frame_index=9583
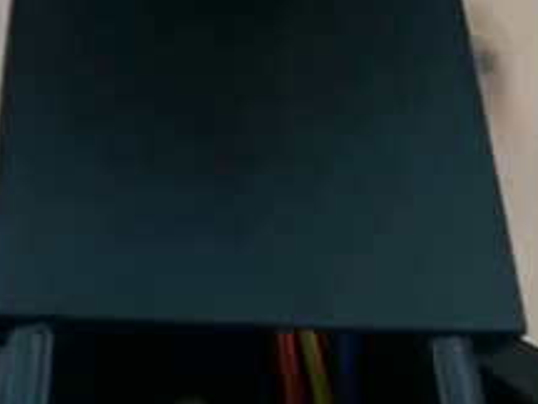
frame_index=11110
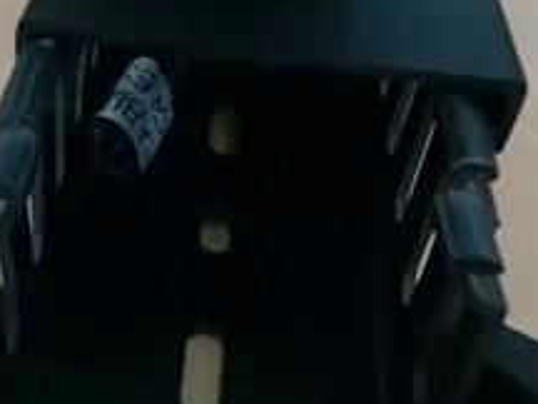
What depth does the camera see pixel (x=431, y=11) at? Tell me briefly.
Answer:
It's 9.7 cm away.
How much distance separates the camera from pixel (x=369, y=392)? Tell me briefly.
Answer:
I'd say 10.7 cm.
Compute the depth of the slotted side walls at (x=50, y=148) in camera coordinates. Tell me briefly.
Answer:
Looks like 8.7 cm.
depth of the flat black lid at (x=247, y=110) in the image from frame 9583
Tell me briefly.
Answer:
8.5 cm, roughly.
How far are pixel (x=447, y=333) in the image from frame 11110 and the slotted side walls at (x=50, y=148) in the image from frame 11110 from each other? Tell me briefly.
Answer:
Looks like 4.6 cm.
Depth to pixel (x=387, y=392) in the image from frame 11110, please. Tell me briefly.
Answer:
That's 10.7 cm.
